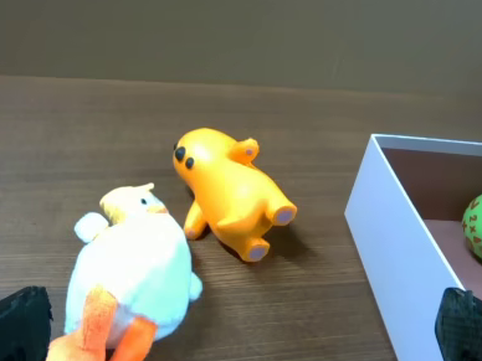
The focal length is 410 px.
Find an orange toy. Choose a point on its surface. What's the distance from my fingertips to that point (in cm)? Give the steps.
Where the fingertips would meet: at (241, 307), depth ≈ 9.5 cm
Orange toy: at (240, 205), depth ≈ 30.6 cm
Forward = object depth - fingertip depth = 30.6 - 9.5 = 21.1 cm
Right of the fingertips ≈ -0.3 cm
Down from the fingertips ≈ -0.3 cm
Total distance = sqrt(forward^2 + right^2 + down^2) = sqrt(21.1^2 + (-0.3)^2 + (-0.3)^2) = 21.1 cm
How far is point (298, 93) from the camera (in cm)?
62.6
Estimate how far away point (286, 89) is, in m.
0.634
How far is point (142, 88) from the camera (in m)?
0.575
